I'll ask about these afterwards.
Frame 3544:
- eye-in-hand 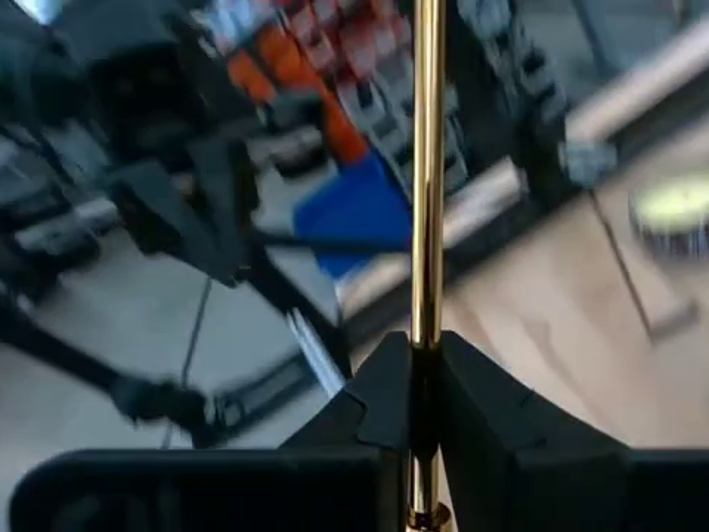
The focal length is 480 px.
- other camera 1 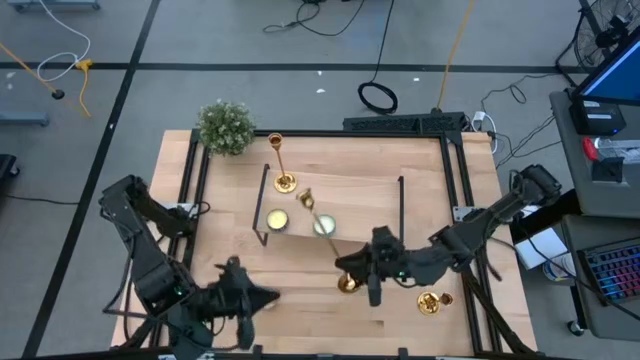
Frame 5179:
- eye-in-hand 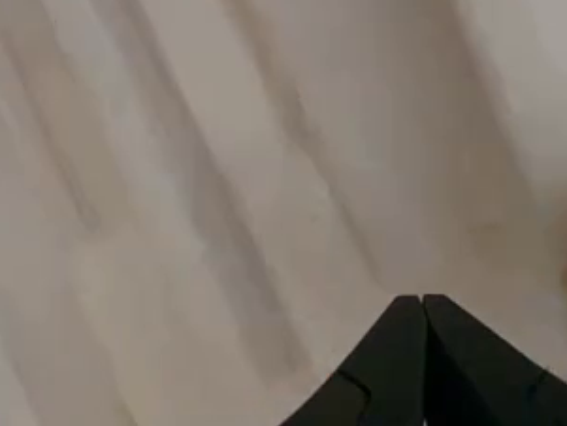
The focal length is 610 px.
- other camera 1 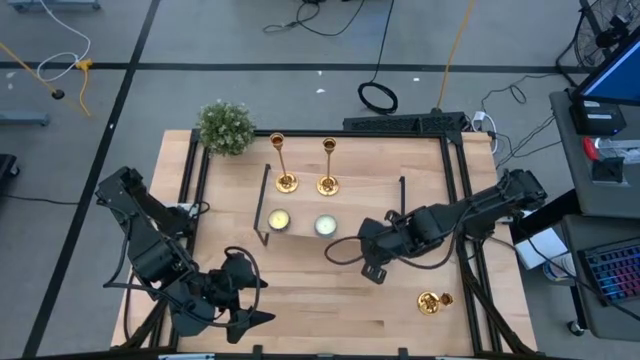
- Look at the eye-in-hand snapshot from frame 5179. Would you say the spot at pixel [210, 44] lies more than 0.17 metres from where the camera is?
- yes
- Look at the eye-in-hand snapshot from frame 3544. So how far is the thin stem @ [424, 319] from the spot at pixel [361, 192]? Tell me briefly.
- It comes to 2.19 metres.
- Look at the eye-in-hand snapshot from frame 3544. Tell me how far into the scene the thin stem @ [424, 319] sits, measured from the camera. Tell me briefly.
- Roughly 0.09 metres from the viewpoint.
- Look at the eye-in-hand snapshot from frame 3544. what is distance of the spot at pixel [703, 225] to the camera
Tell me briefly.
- The spot at pixel [703, 225] sits about 0.26 metres away.
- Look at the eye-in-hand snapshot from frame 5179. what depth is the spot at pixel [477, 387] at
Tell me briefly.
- Its depth is about 0.07 metres.
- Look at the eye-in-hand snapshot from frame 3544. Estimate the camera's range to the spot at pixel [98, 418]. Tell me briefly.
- Somewhere near 3.24 metres.
